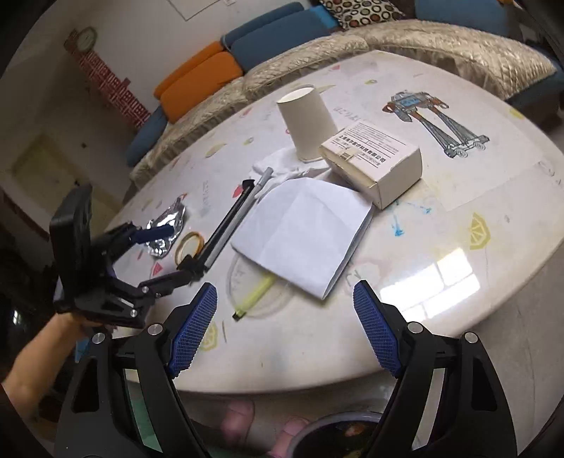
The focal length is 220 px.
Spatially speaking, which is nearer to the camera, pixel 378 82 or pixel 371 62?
pixel 378 82

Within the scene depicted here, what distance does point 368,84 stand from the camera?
34.2 centimetres

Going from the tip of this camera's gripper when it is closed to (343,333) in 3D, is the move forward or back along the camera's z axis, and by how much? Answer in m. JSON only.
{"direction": "forward", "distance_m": 0.025}

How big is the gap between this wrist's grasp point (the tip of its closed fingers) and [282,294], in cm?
7.5

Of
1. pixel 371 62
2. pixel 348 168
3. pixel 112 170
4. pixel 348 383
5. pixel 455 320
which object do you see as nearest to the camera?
pixel 455 320

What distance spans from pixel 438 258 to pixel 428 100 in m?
0.27

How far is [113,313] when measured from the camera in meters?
0.14

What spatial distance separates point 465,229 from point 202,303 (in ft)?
0.68

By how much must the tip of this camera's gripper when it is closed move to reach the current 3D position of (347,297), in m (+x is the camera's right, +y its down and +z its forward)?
(0.051, 0.020, 0.040)

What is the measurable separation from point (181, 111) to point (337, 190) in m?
1.84

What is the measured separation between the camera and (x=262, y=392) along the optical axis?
6.05 inches

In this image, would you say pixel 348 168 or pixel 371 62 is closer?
pixel 348 168

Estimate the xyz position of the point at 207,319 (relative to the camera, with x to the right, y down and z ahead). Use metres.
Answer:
(-0.038, 0.044, 0.095)

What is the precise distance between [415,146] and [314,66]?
3.535 feet

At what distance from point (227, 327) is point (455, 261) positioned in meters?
0.23

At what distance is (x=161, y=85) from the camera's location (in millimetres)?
1406

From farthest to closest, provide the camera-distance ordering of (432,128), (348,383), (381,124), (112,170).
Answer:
1. (112,170)
2. (381,124)
3. (432,128)
4. (348,383)

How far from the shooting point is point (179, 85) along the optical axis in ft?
4.50

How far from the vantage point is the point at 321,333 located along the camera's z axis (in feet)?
0.53

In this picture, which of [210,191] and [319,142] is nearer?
[319,142]

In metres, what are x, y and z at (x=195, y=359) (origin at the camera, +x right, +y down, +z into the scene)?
(-0.103, 0.149, 0.202)

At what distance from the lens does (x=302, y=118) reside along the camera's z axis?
0.23 metres

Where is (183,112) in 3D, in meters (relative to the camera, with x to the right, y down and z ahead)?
(-0.853, -0.985, 1.478)

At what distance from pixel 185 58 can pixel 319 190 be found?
2217 mm

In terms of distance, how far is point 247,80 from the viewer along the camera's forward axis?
40.67 inches

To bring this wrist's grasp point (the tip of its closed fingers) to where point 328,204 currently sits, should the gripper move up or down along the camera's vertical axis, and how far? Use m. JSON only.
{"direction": "up", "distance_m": 0.059}

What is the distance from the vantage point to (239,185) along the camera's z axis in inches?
13.35
